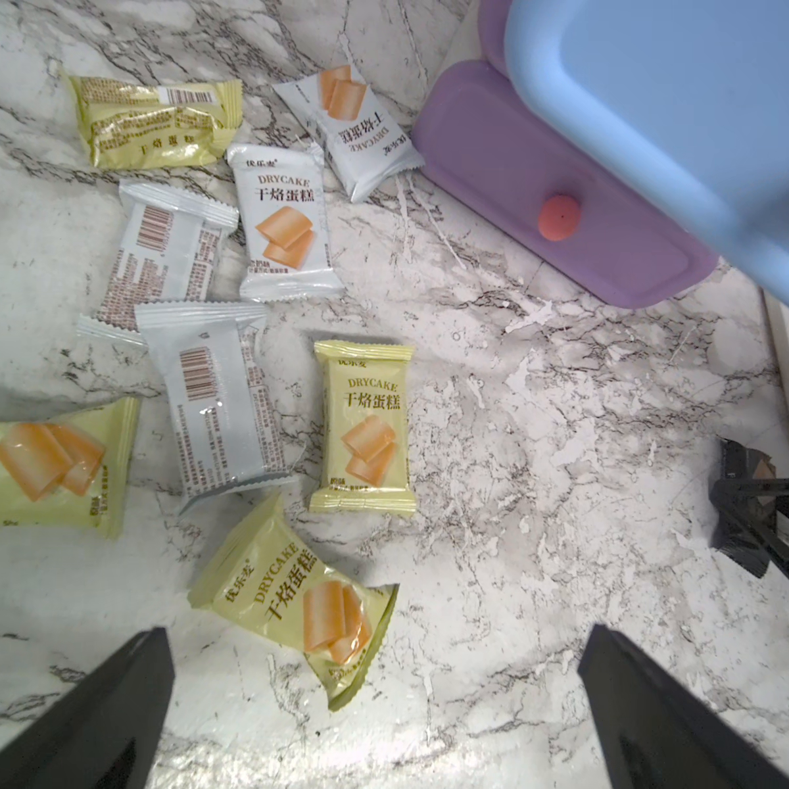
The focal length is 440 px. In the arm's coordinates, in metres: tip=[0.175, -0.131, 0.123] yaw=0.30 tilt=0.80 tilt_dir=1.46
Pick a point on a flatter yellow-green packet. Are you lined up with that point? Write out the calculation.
Flatter yellow-green packet: pixel (267, 584)
Where the gripper would land if lowered straight down: (282, 589)
Offset right in the picture ≈ -0.006 m
Offset up in the picture ≈ 0.002 m
Picture right, in the arm's axes = (cos(yaw), sin(yaw)) = (cos(0.30), sin(0.30)) = (0.955, 0.296)
Picture up, in the arm's axes = (-sin(yaw), cos(yaw)) = (-0.296, 0.955)
Move = offset right · picture right + offset up · picture up = -0.006 · (0.955, 0.296) + 0.002 · (-0.296, 0.955) = (-0.006, 0.000) m
Target = tip + move = (0.175, -0.131) + (-0.006, 0.000) = (0.169, -0.131) m
Length of the move = √((-0.006)² + 0.000²) = 0.006 m
Lined up (within 0.02 m)? 0.006 < 0.02, so yes
